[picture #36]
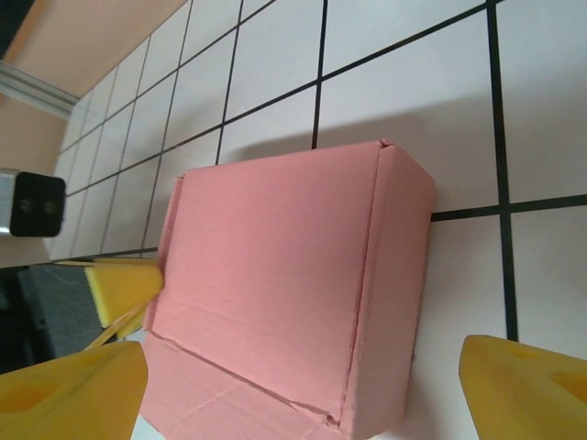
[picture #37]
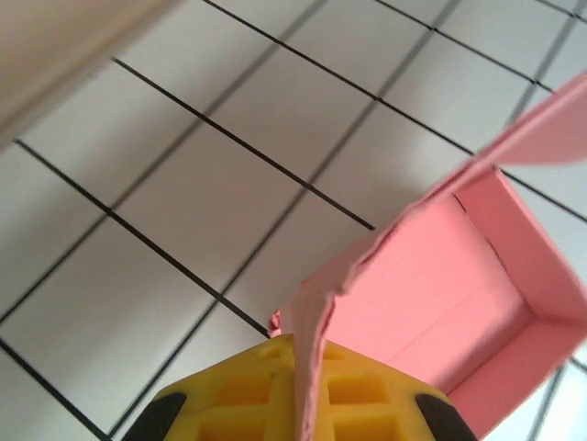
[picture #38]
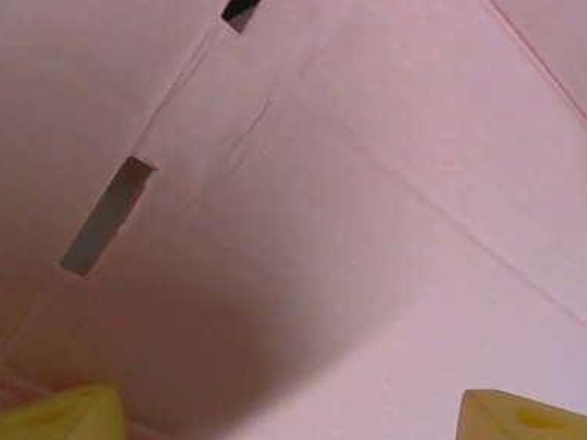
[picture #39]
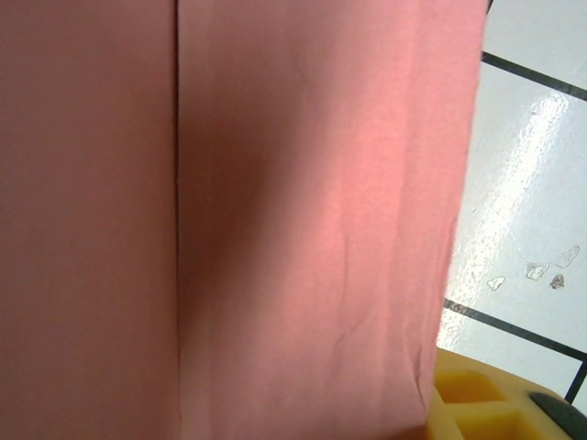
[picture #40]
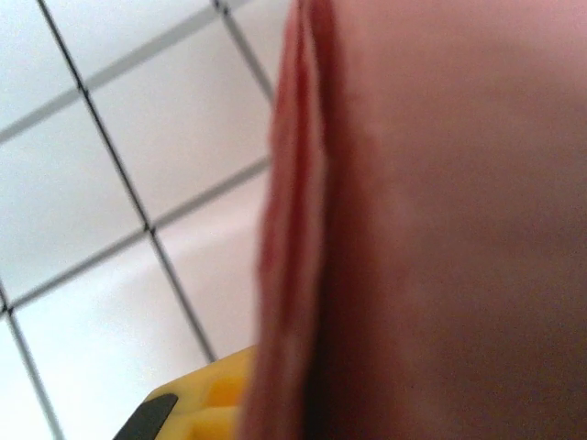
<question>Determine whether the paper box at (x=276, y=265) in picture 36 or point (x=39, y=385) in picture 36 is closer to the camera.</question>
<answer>Point (x=39, y=385) in picture 36</answer>
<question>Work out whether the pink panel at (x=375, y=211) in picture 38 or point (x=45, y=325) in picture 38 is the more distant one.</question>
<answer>The pink panel at (x=375, y=211) in picture 38</answer>
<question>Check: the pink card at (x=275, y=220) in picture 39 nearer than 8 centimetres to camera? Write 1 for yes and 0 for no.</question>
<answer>1</answer>
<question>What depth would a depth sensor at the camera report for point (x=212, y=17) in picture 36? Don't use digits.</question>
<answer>Thirty-six centimetres</answer>
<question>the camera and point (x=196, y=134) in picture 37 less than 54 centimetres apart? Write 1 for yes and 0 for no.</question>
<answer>1</answer>
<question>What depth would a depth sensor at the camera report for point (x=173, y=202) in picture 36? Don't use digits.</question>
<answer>Twenty-three centimetres</answer>
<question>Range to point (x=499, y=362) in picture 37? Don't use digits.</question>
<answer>Twenty-two centimetres</answer>
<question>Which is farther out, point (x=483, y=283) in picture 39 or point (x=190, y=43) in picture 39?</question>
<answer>Point (x=483, y=283) in picture 39</answer>
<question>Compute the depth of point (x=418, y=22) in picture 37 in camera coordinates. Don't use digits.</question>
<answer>Thirty-three centimetres</answer>
